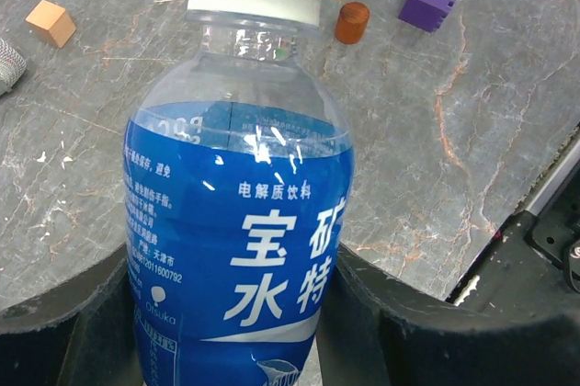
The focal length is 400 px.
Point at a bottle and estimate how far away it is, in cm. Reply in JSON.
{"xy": [235, 175], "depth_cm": 7.6}
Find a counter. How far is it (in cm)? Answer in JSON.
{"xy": [442, 102], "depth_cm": 38.5}
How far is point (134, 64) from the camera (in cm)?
40.9
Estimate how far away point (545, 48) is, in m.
0.404
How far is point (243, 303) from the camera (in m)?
0.082
